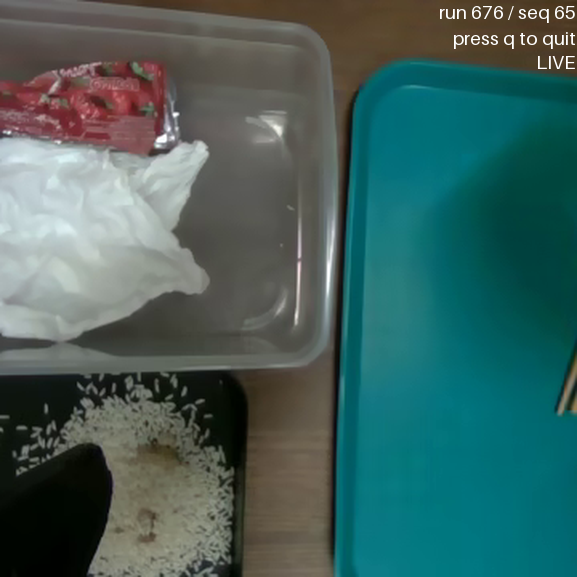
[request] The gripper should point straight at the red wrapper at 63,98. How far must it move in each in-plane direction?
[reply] Left 181 millimeters, up 39 millimeters
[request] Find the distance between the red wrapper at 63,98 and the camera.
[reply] 314 millimeters
